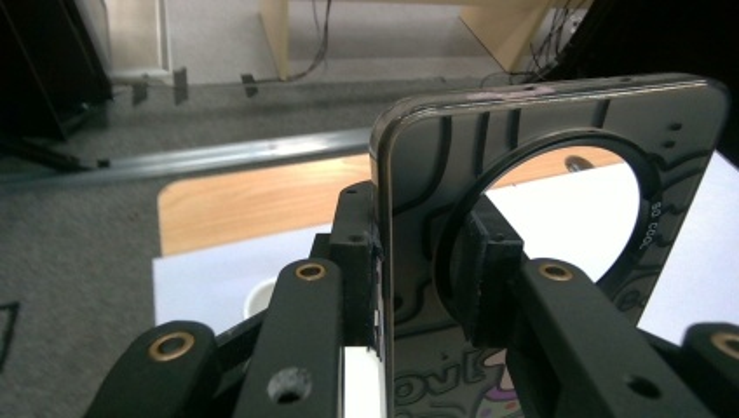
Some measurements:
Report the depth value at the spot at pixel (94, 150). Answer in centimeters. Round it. Its depth is about 122 centimeters.
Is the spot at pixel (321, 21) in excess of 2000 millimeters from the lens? no
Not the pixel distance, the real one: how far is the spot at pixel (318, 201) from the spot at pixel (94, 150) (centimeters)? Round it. They're about 117 centimeters apart.
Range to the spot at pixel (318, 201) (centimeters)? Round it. Looks like 42 centimeters.
